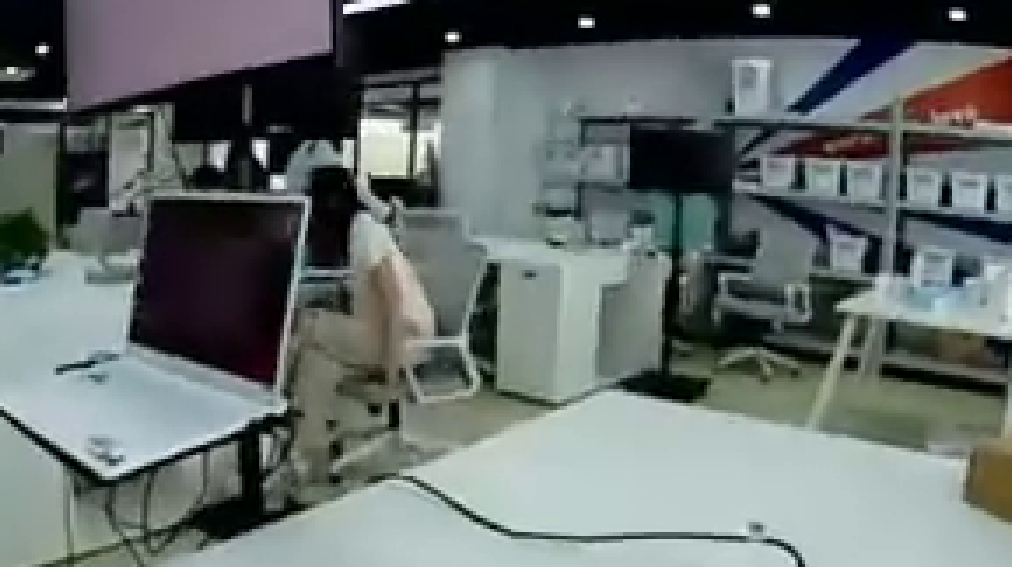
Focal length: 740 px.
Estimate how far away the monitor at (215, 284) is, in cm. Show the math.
Real size ≈ 22.2 cm
Edges: (203, 366), (229, 196)
Size in pixels = √((229 − 203)² + (366 − 196)²) = 172 px
Distance from the camera = focal length × real size ÷ size in pixels = 740 × 22.2 ÷ 172 = 95.5 cm
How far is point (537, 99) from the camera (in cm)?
690.1
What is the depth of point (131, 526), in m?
2.25
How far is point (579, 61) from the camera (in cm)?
693.2
